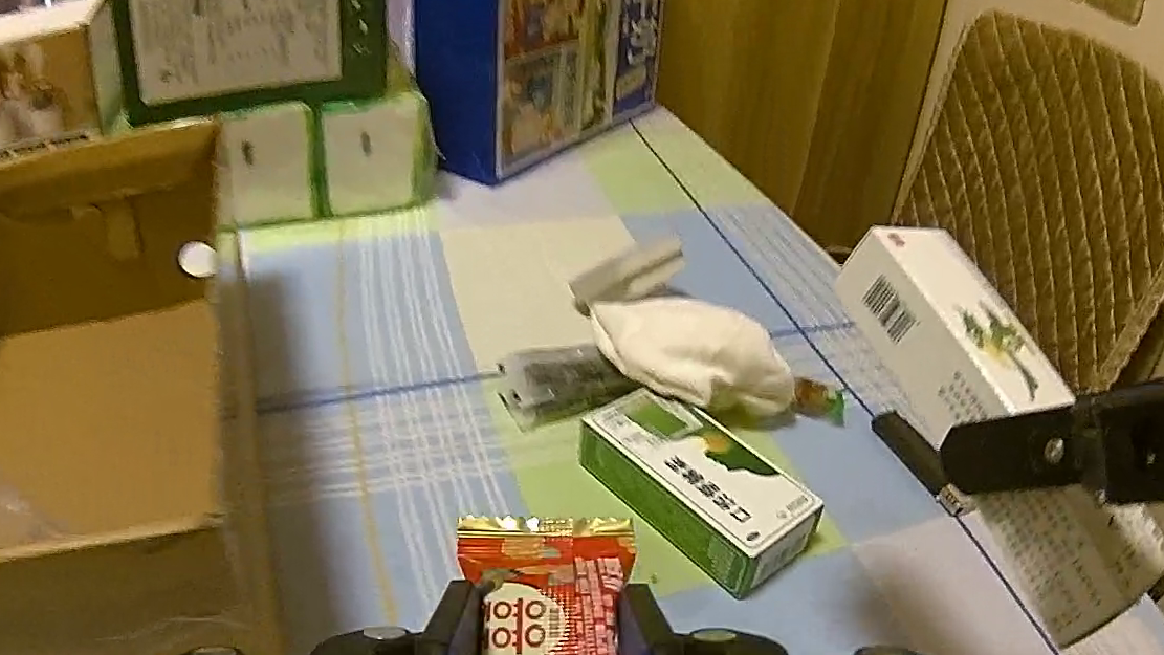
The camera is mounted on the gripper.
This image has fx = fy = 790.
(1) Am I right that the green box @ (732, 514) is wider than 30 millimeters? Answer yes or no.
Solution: yes
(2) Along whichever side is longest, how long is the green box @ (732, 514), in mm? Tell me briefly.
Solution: Roughly 121 millimeters.
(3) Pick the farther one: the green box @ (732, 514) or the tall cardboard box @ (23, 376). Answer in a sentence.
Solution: The more distant is the tall cardboard box.
